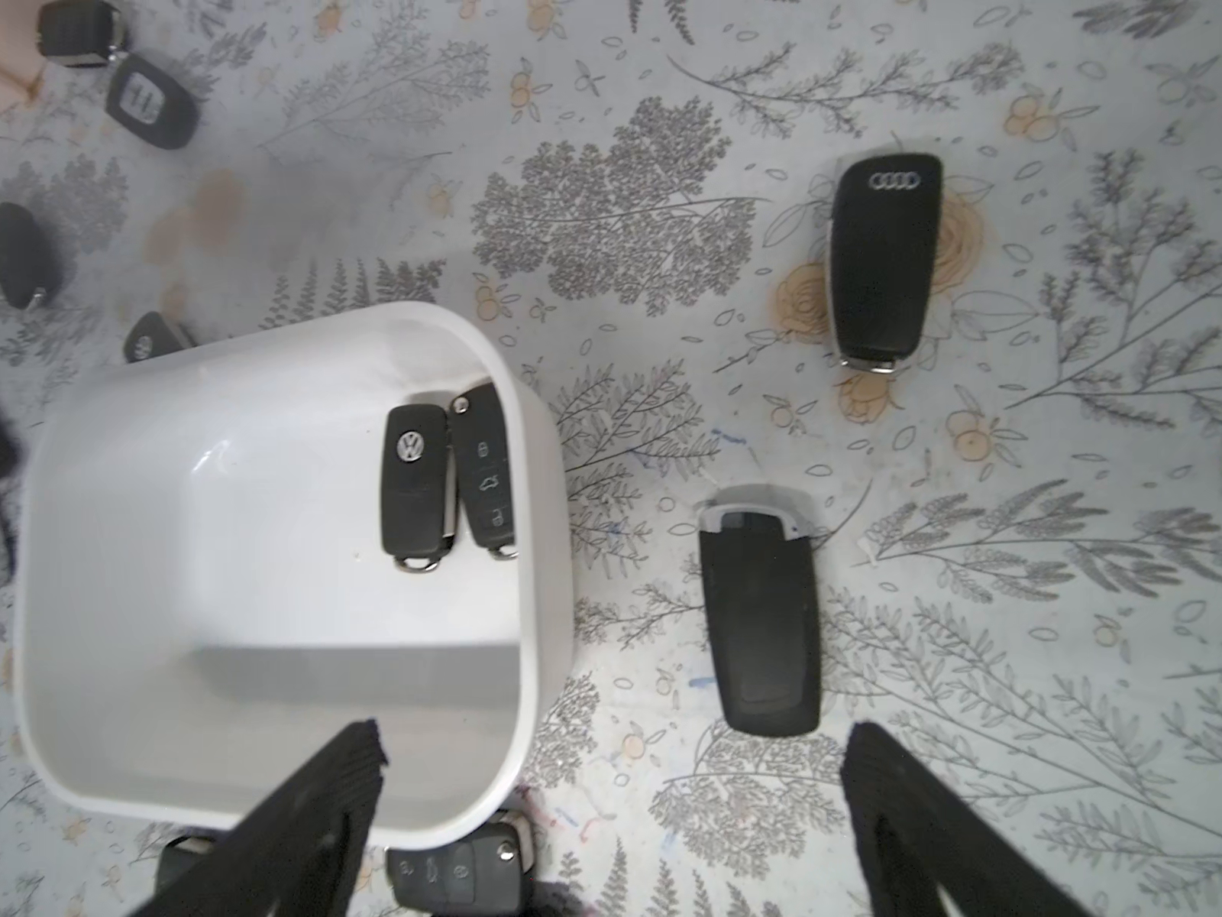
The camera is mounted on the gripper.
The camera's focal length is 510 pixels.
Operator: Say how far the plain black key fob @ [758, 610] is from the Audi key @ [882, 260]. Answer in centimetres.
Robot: 12.0 centimetres
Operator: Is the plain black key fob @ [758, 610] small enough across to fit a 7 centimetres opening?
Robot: Yes
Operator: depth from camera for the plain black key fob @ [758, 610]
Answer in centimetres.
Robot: 18.0 centimetres
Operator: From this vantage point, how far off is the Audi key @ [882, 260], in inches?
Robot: 6.9 inches
